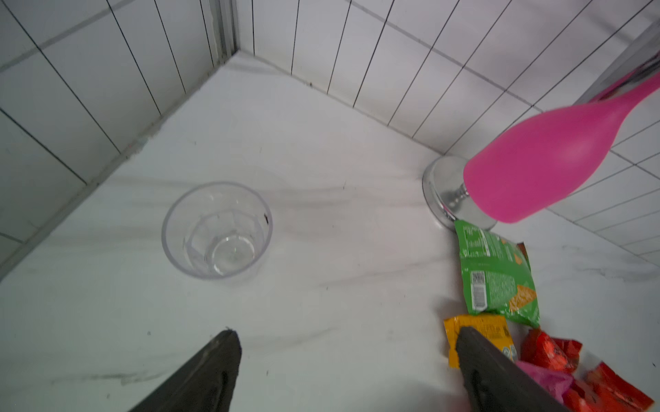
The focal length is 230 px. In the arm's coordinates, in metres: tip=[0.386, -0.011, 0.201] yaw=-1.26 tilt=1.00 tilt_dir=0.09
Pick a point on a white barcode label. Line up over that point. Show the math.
White barcode label: pixel (480, 302)
Where the gripper would land: (280, 337)
Gap right in the picture ≈ 0.247 m
Gap up in the picture ≈ 0.037 m
Picture right, in the arm's axes = (cos(yaw), sin(yaw)) = (cos(-1.26), sin(-1.26)) = (0.306, -0.952)
Picture up, in the arm's axes = (-sin(yaw), cos(yaw)) = (0.952, 0.306)
Move = gap right * picture right + gap up * picture up = 0.247 * (0.306, -0.952) + 0.037 * (0.952, 0.306) = (0.111, -0.224) m
Target = tip + move = (0.386, -0.011) + (0.111, -0.224) = (0.497, -0.235) m
Distance to move = sqrt(0.111^2 + (-0.224)^2) = 0.250 m
Lined up to begin with (within 0.02 m)? 0.250 >= 0.02, so no
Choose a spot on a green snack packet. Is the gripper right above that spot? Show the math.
Green snack packet: pixel (496, 272)
Where the gripper would land: (280, 337)
Gap right in the picture ≈ 0.272 m
Gap up in the picture ≈ 0.072 m
Picture right, in the arm's axes = (cos(yaw), sin(yaw)) = (cos(-1.26), sin(-1.26)) = (0.306, -0.952)
Picture up, in the arm's axes = (-sin(yaw), cos(yaw)) = (0.952, 0.306)
Move = gap right * picture right + gap up * picture up = 0.272 * (0.306, -0.952) + 0.072 * (0.952, 0.306) = (0.152, -0.237) m
Target = tip + move = (0.386, -0.011) + (0.152, -0.237) = (0.538, -0.248) m
Distance to move = sqrt(0.152^2 + (-0.237)^2) = 0.282 m
Lined up (within 0.02 m)? 0.282 >= 0.02, so no
